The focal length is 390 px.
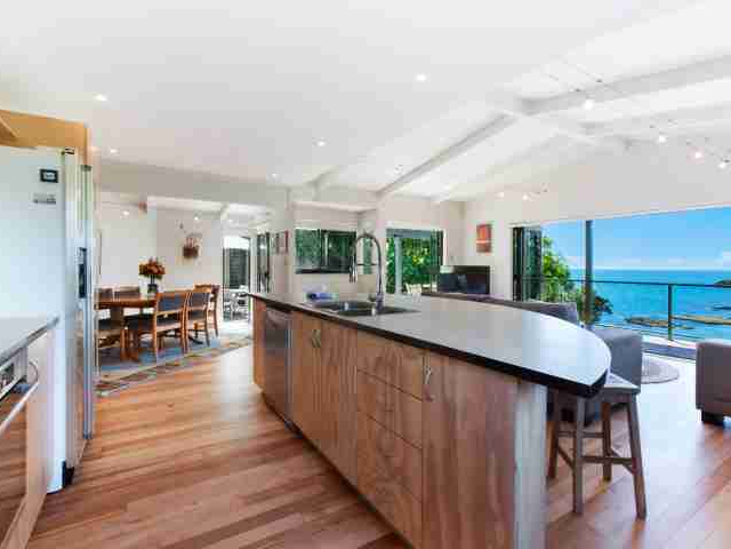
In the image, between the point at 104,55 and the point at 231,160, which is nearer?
the point at 104,55

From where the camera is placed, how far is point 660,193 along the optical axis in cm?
559

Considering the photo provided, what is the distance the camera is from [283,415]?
279 centimetres

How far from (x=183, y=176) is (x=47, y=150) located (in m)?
4.15

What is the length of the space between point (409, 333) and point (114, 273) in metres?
7.54

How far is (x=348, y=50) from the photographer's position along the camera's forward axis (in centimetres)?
273

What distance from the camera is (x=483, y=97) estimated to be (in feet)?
14.5

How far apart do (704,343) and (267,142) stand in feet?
15.0

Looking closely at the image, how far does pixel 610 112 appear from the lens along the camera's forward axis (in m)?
4.95

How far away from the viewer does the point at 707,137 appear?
5192mm

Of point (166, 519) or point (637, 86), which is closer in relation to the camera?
point (166, 519)

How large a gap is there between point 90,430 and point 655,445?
142 inches

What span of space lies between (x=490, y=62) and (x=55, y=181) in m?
2.93

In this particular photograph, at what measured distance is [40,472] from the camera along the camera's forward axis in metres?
1.60

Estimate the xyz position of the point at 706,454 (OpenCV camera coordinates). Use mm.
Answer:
(2069, 1091, 2335)

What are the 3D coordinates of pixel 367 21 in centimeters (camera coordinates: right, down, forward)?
(1, -158, 241)

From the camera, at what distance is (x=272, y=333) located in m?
2.91

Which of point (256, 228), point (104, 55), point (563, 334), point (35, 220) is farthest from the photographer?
point (256, 228)

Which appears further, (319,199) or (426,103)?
(319,199)

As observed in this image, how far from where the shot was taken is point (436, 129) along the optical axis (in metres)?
5.35

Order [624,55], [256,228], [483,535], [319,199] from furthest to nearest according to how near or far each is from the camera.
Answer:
1. [256,228]
2. [319,199]
3. [624,55]
4. [483,535]

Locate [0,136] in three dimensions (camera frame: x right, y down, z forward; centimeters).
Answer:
(-216, -82, 229)

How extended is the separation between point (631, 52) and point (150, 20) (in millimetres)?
3916
